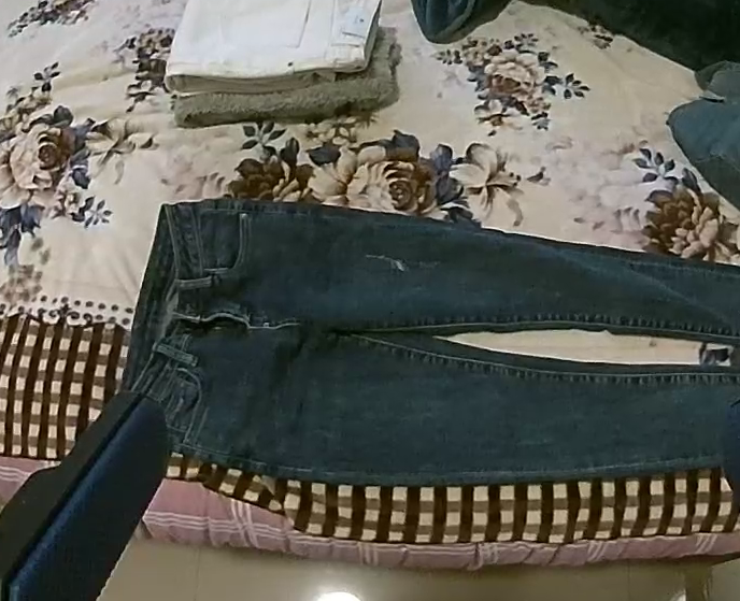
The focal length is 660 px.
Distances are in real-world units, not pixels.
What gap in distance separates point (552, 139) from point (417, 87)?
242 mm

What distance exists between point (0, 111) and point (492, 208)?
0.941 metres

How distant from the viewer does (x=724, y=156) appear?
0.890 metres

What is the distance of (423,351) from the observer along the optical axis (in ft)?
2.719

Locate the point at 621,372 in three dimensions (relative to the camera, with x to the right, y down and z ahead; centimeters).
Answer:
(31.9, 9.9, 80.6)

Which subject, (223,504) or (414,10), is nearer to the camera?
(223,504)

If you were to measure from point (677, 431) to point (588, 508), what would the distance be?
0.150 metres

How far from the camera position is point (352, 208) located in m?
0.907

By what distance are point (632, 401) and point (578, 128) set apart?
0.458 meters

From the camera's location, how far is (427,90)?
1.053 m

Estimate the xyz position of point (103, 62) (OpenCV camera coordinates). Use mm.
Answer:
(-521, -436, 1138)

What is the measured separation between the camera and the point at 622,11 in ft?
3.513

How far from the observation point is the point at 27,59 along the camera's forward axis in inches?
46.04

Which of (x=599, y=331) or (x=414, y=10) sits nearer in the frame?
(x=599, y=331)

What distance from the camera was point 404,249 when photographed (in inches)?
34.76

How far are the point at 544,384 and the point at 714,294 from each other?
11.36 inches

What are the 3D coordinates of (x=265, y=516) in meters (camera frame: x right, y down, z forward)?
(-0.132, 0.269, 0.784)

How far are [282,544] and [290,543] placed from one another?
0.044 feet

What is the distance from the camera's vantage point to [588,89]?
103.5cm

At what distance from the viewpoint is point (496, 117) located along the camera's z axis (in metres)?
1.016
